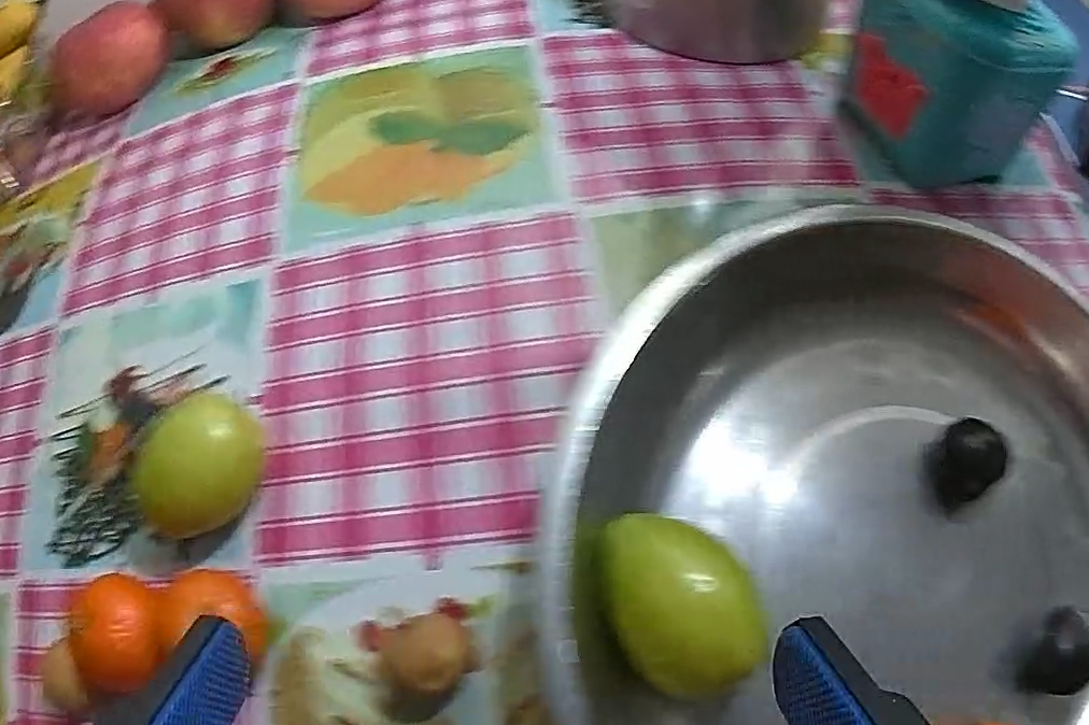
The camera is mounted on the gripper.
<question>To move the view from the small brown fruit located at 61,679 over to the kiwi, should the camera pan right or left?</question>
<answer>right</answer>
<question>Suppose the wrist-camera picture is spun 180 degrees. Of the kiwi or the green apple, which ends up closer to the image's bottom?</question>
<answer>the green apple</answer>
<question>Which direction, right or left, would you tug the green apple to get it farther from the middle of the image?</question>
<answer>left</answer>
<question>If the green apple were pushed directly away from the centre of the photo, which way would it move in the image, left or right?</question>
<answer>left</answer>
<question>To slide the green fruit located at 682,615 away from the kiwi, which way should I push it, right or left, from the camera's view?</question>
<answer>right</answer>
